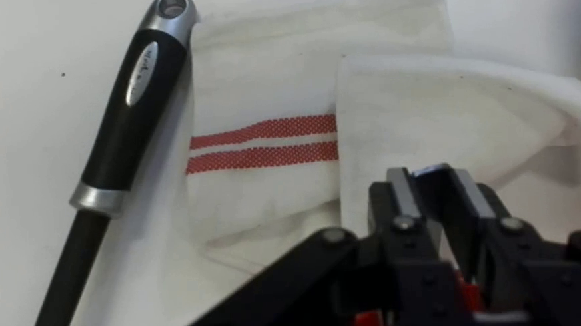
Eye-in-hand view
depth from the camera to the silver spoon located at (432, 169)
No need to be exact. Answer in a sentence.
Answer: Its depth is about 0.17 meters.
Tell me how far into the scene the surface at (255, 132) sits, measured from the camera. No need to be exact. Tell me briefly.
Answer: 0.24 meters, roughly.
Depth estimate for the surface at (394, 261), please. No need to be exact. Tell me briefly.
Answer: Maybe 0.11 meters.
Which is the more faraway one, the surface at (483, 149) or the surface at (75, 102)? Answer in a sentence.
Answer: The surface at (75, 102), it's more distant.
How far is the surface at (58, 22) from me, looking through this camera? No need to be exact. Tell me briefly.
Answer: Estimated at 0.29 meters.
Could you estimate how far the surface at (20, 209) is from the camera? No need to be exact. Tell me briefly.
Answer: About 0.27 meters from the camera.
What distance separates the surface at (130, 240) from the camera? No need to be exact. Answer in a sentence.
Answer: That's 0.26 meters.
